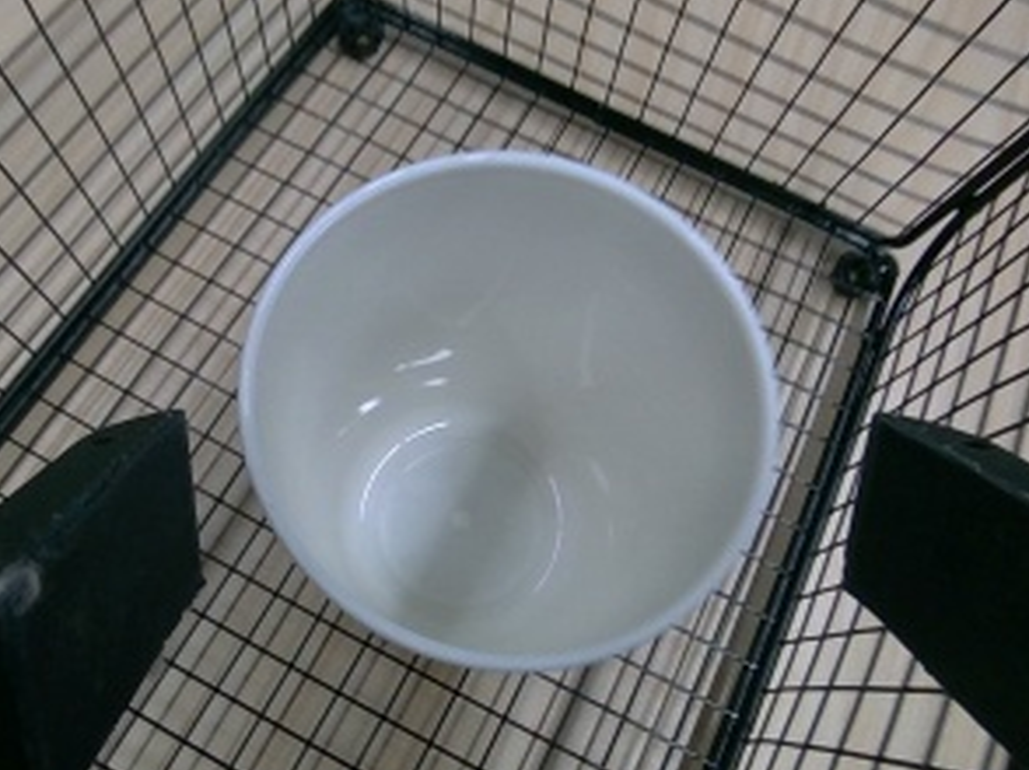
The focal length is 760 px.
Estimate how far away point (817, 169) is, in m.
0.252
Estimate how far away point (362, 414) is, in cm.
17.5
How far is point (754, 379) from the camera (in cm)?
10.3
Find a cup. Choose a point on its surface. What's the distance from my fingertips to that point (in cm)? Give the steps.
Where the fingertips would meet: pixel (524, 439), depth ≈ 11.2 cm
Cup: pixel (512, 404), depth ≈ 19.0 cm
Ahead = object depth - fingertip depth = 19.0 - 11.2 = 7.8 cm
Right of the fingertips ≈ 0.5 cm
Down from the fingertips ≈ -0.4 cm
Distance = sqrt(ahead^2 + right^2 + down^2) = sqrt(7.8^2 + 0.5^2 + (-0.4)^2) = 7.8 cm
